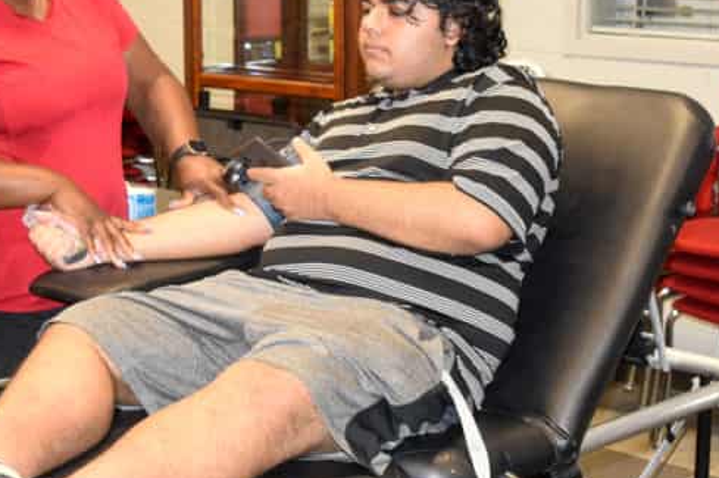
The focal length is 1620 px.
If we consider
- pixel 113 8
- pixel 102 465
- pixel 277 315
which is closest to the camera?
pixel 102 465

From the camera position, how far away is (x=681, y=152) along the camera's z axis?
230 cm

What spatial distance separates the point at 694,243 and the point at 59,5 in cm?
182

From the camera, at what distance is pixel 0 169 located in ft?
7.50

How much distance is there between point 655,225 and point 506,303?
9.0 inches

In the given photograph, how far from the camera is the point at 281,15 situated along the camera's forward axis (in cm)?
485

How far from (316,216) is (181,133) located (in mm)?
387

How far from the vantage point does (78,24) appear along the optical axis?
2.45 meters

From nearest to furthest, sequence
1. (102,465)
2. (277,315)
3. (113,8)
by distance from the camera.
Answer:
(102,465)
(277,315)
(113,8)

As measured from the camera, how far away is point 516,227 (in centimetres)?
223

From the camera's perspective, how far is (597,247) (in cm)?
231

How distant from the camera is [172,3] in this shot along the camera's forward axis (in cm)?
551

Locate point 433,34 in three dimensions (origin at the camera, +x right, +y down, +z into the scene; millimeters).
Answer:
(106, -297, 2375)

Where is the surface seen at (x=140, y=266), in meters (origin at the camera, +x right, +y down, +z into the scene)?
(-0.32, 0.04, 2.40)

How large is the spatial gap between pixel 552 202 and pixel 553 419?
31 cm

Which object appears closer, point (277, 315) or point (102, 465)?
point (102, 465)

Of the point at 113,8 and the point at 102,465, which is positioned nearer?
the point at 102,465

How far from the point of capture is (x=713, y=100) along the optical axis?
425cm

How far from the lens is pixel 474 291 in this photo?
226 cm

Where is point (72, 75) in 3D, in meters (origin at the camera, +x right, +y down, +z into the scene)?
(-0.42, -0.24, 2.38)

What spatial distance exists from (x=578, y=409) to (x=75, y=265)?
0.74 meters

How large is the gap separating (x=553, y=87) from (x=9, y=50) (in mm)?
827

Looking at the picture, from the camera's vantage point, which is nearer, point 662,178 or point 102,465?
point 102,465
